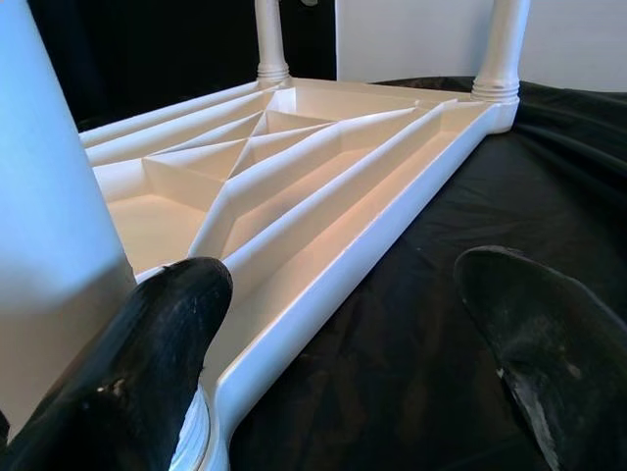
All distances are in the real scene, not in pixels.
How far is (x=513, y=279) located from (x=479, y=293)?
0.013 metres

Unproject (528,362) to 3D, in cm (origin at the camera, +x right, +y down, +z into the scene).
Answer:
(4.0, 2.5, 7.4)

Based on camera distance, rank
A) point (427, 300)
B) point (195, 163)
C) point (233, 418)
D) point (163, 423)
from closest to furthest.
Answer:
point (163, 423), point (233, 418), point (427, 300), point (195, 163)

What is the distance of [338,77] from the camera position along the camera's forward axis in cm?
68.6

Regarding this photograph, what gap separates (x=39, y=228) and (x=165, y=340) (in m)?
0.032

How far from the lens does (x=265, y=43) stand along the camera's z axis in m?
0.460

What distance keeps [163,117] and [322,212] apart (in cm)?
21.6

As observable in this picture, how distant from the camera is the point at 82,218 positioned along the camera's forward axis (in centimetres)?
8.0

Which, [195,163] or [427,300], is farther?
[195,163]

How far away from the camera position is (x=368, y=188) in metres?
0.264

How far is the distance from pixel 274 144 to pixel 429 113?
0.135 metres

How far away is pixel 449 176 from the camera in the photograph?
294mm

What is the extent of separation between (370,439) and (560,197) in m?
0.241

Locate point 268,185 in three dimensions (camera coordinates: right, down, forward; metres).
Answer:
(-0.030, -0.031, 0.266)

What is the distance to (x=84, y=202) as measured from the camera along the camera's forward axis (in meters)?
0.080

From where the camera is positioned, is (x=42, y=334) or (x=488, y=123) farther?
(x=488, y=123)

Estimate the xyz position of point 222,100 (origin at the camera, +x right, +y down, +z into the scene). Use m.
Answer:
(-0.100, -0.144, 0.434)

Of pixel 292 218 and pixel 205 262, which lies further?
pixel 292 218

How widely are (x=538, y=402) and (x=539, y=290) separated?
2.1 centimetres

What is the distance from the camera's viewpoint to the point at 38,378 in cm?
7.7

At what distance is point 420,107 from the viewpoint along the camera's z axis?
0.355m

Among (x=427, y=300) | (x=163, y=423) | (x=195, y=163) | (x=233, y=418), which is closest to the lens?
(x=163, y=423)

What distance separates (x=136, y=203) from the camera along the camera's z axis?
262mm
